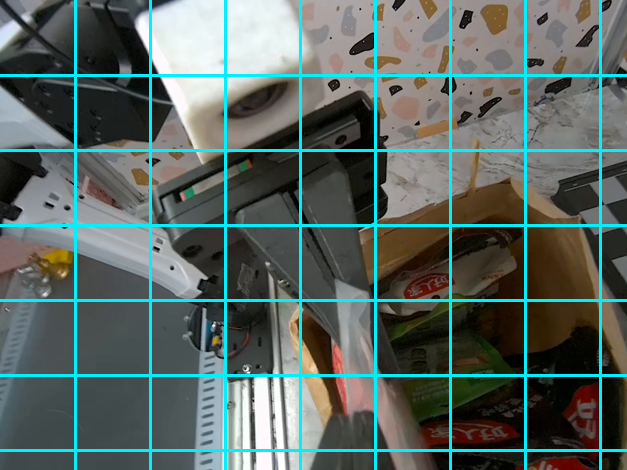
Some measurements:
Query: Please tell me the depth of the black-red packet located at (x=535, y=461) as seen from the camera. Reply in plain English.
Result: The depth is 0.218 meters.
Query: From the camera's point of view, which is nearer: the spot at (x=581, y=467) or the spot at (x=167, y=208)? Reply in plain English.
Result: The spot at (x=167, y=208) is nearer the lens.
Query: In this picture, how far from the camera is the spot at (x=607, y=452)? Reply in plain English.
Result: About 0.206 meters.
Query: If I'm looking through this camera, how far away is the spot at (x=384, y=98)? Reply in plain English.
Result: Approximately 0.666 meters.
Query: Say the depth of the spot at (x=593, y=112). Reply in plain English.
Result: The depth is 0.597 meters.
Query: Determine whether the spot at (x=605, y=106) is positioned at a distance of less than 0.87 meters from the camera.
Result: Yes
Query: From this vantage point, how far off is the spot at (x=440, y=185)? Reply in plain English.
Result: The camera is 0.614 meters from the spot at (x=440, y=185).
